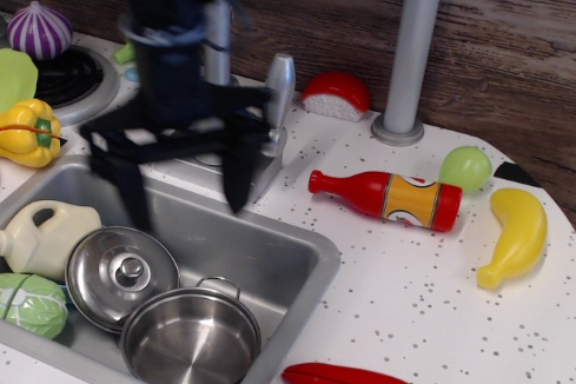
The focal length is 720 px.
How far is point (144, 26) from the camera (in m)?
0.327
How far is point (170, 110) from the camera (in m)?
0.352
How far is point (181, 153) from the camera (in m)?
0.379
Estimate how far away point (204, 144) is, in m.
0.378
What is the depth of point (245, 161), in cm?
38.1
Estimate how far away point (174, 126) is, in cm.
35.7
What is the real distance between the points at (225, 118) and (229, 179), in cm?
3.4
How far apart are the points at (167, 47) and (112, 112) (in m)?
0.058
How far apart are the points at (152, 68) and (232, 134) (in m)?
0.061
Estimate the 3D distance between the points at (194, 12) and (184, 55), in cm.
2.0
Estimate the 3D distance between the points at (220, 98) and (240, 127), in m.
0.018
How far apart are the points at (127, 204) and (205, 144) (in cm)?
5.2
